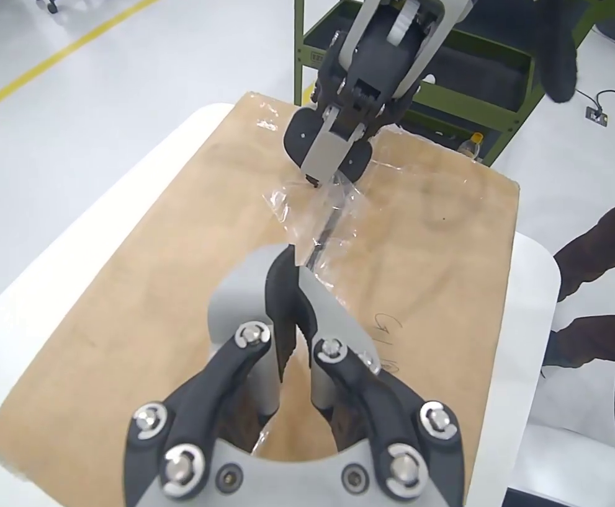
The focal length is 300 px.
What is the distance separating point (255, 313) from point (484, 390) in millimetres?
148

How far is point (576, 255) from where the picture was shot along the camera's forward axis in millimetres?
830

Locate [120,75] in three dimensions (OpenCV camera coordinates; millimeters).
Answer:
(-1034, -985, 1587)

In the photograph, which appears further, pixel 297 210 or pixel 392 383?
pixel 297 210

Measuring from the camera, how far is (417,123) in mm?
1147

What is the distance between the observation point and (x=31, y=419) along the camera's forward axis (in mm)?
140

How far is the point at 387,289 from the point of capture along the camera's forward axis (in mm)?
190

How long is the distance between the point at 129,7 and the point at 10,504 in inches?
108.70

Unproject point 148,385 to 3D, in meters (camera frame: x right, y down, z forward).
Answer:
(-0.087, 0.073, 0.153)

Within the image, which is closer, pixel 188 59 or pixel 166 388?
pixel 166 388

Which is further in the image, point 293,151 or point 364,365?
point 293,151

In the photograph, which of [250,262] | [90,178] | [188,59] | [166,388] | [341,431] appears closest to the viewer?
[341,431]

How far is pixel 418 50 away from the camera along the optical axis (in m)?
0.141

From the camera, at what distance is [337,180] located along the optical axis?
8.31 inches

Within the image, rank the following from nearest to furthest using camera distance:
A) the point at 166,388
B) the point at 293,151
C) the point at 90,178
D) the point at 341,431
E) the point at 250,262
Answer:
the point at 341,431 → the point at 250,262 → the point at 166,388 → the point at 293,151 → the point at 90,178

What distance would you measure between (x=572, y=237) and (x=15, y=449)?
5.232 ft

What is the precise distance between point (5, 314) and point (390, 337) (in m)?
0.437

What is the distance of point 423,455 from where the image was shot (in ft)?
0.209

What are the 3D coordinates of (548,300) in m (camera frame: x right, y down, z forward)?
(0.303, 0.059, 0.367)

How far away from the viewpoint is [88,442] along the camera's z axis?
5.43 inches

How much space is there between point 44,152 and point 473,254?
179.3 centimetres

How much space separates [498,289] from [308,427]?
0.150 metres

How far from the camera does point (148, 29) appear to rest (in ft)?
5.978
